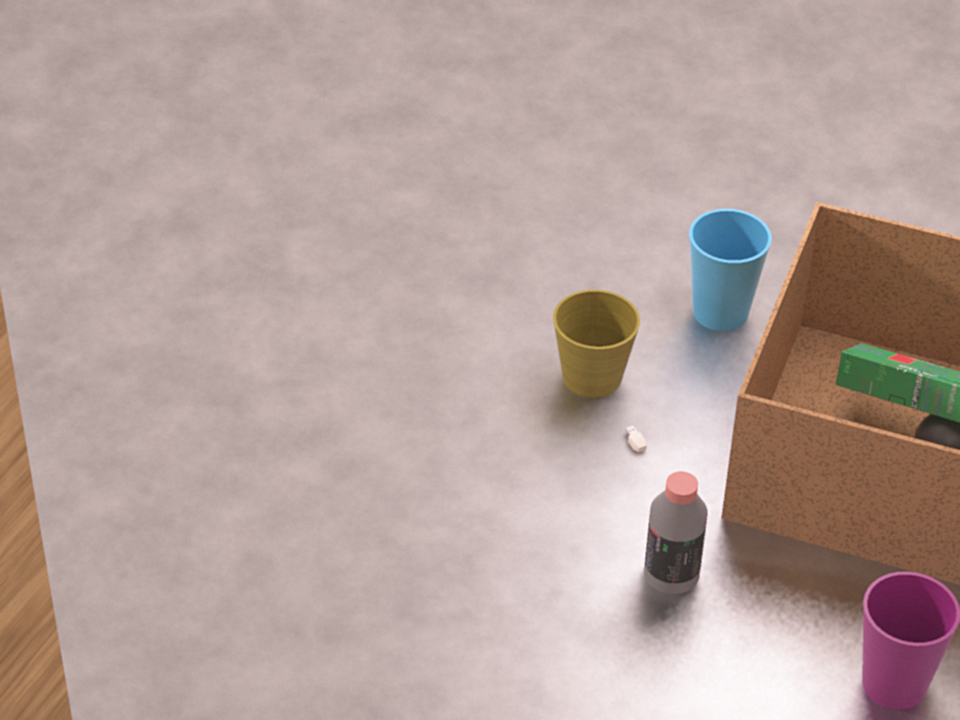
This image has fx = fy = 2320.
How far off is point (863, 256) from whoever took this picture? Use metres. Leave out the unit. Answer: 2.39
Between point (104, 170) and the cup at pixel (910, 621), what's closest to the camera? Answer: cup at pixel (910, 621)
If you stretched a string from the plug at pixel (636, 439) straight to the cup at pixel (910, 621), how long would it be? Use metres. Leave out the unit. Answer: 0.36
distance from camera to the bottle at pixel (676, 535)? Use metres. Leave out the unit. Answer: 2.15
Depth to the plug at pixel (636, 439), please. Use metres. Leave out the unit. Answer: 2.34
